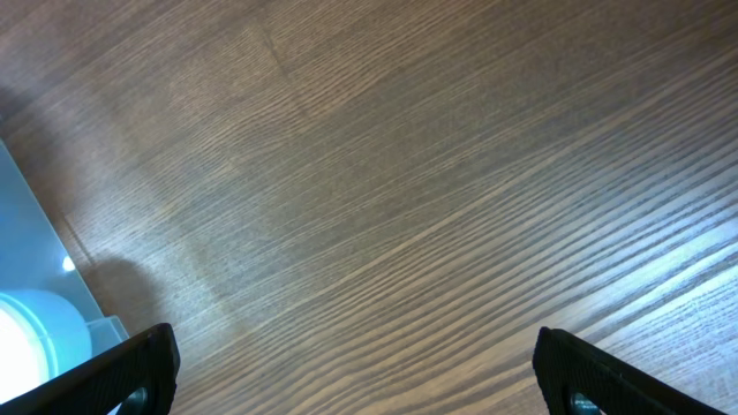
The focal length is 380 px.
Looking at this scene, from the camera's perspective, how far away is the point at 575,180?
0.936ft

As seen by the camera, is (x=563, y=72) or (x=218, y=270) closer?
(x=563, y=72)

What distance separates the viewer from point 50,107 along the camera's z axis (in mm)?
325

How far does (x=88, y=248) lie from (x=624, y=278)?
0.444m

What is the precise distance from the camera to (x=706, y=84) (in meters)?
0.275

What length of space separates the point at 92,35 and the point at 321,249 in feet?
0.888

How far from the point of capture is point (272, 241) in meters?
0.309

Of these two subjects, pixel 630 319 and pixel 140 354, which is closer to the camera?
pixel 140 354

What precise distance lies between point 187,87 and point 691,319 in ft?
1.440

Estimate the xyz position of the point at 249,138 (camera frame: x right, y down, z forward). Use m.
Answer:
(-0.096, -0.056, 0.308)

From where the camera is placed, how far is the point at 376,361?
0.305 meters

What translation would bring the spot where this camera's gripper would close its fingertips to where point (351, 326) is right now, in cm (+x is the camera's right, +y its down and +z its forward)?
(-1.2, 6.4, 21.1)

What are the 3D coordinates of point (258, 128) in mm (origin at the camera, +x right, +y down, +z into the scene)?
(-88, -64, 307)

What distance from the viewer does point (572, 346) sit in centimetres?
8.1

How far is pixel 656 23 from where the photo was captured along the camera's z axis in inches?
10.89

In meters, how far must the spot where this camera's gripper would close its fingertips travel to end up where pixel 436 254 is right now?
0.210

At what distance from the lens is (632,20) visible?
0.278 metres

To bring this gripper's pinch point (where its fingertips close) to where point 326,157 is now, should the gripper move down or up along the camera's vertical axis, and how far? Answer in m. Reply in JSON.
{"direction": "up", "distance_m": 0.074}

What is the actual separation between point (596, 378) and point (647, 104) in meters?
0.288

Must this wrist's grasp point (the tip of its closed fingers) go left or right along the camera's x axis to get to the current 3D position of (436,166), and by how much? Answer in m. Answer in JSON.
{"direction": "right", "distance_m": 0.056}

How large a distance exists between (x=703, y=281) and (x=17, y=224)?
56.5 cm

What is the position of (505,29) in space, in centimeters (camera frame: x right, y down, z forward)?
(10.8, -13.7, 28.7)

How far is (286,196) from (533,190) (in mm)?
195

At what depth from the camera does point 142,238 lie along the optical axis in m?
0.320
